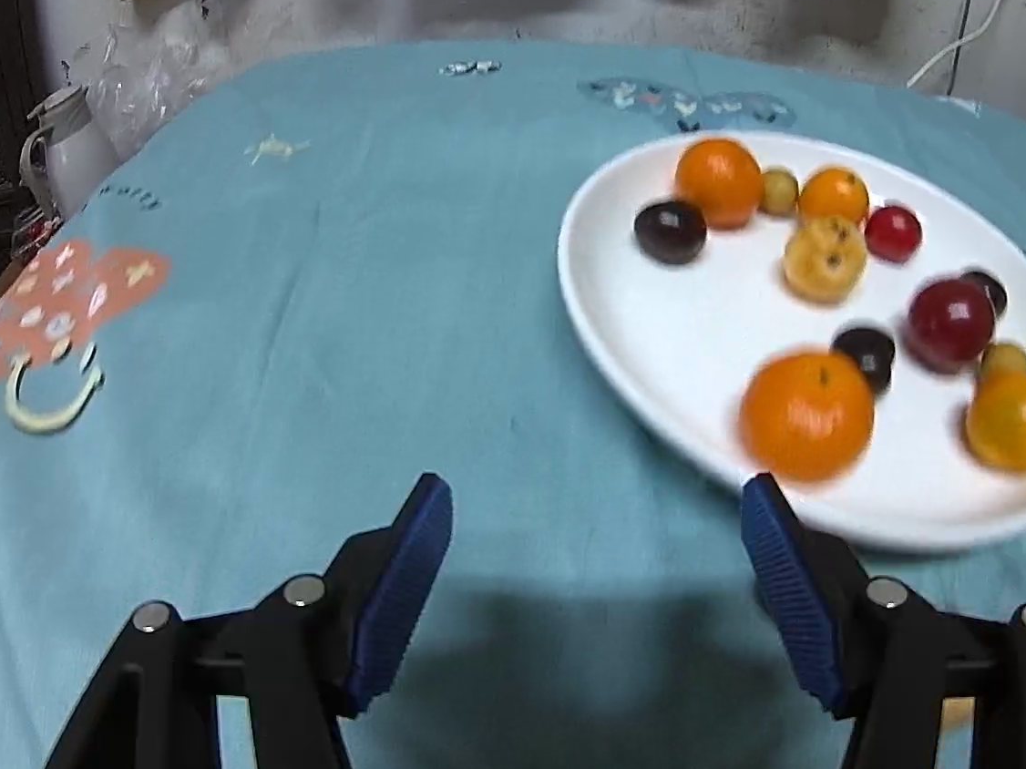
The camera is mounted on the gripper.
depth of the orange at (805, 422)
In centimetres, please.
About 15.8 centimetres.

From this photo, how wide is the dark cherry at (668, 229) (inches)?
About 1.3 inches.

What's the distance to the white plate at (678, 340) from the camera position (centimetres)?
About 22.1 centimetres.

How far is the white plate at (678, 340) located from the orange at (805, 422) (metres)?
About 0.074 metres.

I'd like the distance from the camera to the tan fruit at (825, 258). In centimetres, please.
About 22.6 centimetres.

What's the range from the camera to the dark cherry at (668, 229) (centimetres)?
About 24.1 centimetres.

